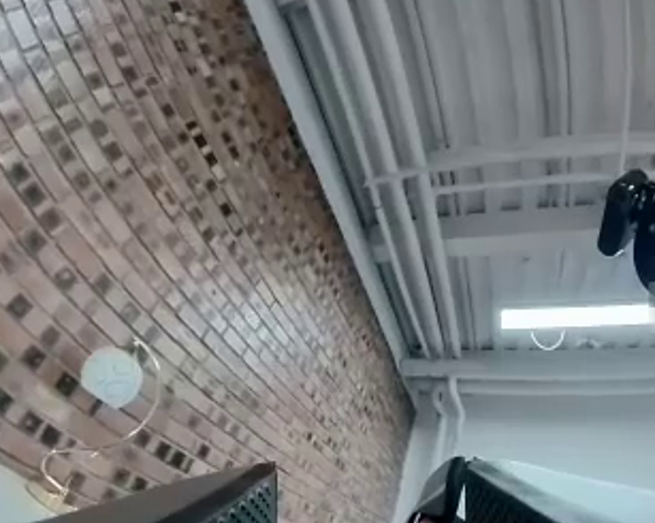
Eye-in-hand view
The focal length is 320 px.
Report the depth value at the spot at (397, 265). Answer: 6.6 ft.
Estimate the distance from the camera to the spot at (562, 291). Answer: 6.2 ft.
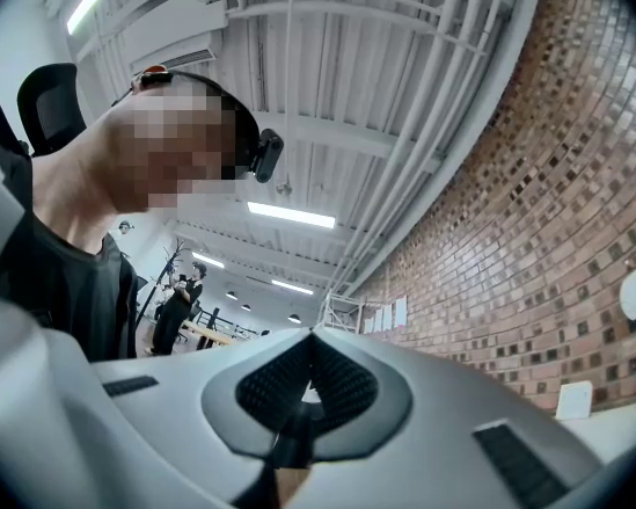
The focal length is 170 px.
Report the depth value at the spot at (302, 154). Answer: 6.1 ft.
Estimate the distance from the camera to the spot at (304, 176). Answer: 7.0 ft.
